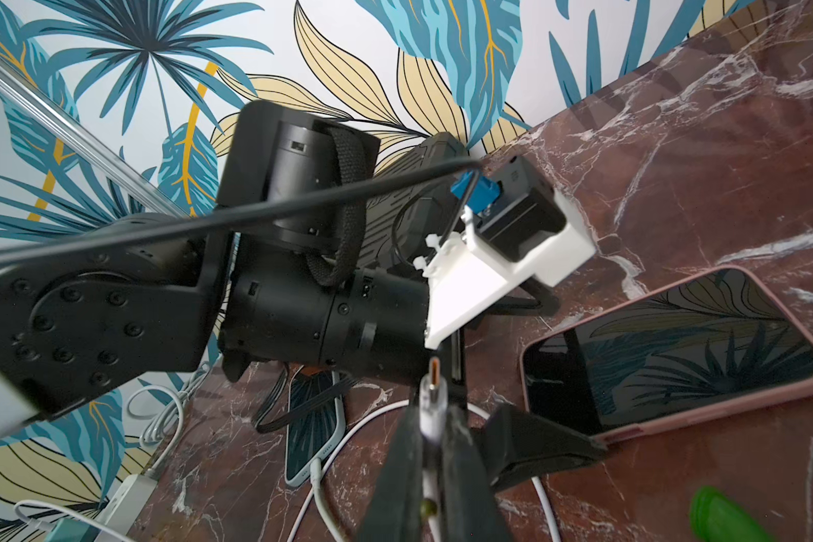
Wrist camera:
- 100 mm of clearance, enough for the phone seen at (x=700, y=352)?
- Yes.
